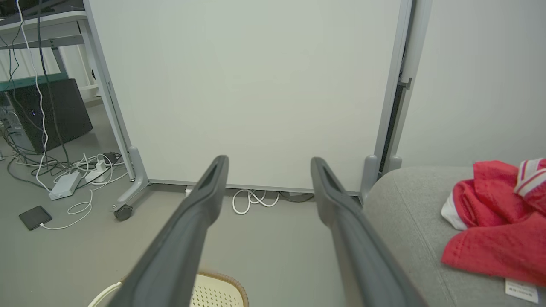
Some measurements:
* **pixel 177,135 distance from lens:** 82.2 centimeters.
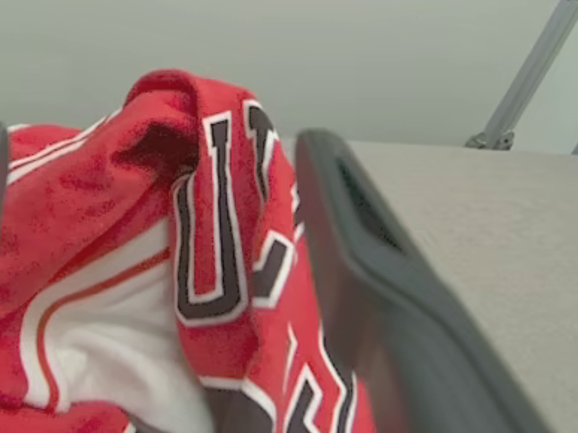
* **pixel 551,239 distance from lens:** 57.3 centimeters.
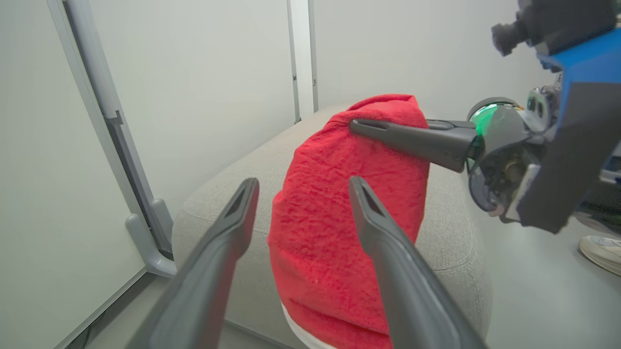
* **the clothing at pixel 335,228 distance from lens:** 17.5 centimeters.
